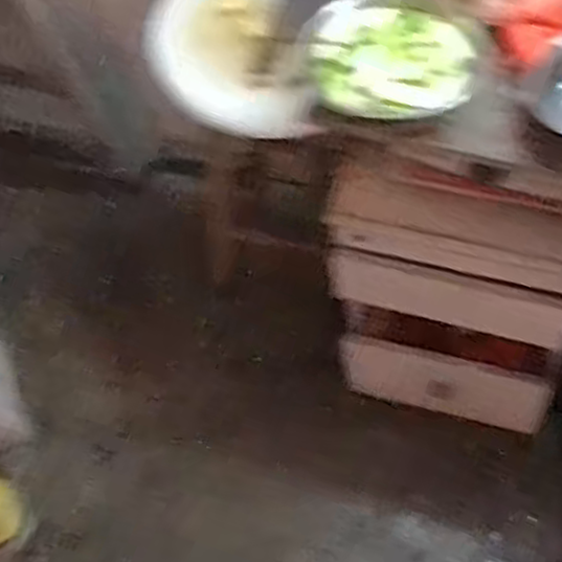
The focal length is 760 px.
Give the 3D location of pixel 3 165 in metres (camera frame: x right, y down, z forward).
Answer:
(-0.700, -0.282, 2.130)

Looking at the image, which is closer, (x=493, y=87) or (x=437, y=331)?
(x=493, y=87)

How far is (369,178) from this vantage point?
1248 millimetres

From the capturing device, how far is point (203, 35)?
1321mm

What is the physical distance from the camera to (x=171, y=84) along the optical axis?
4.397 ft

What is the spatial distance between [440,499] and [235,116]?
86.7 cm

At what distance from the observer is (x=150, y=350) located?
1.87 m

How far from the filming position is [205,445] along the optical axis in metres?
1.76

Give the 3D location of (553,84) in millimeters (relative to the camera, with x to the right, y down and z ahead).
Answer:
(349, -250, 983)

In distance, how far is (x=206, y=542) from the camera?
1.66m

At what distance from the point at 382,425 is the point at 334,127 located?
28.41 inches

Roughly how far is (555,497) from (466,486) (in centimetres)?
18.8

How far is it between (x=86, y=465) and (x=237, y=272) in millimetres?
558

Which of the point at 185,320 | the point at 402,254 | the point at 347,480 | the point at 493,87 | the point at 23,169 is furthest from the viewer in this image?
the point at 23,169

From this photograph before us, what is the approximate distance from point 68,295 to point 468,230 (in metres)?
1.11

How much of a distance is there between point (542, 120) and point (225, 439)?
3.479 ft

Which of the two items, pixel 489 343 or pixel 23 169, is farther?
pixel 23 169

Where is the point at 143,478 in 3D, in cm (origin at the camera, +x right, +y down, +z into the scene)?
(-31.2, 45.5, 175.6)

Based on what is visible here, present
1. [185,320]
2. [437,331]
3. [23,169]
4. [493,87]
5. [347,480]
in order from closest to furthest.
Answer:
1. [493,87]
2. [437,331]
3. [347,480]
4. [185,320]
5. [23,169]

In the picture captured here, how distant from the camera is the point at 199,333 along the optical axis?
183.0 cm

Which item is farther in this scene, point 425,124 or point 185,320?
point 185,320

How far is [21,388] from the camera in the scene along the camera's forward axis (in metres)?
1.78

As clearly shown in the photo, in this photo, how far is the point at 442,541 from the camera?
1.53 m
